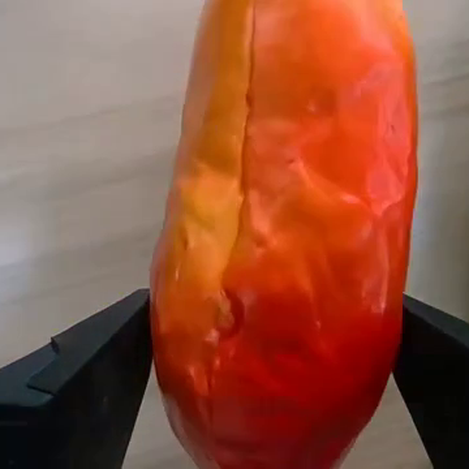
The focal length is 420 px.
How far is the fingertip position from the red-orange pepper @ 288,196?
42 mm from the fingertips.
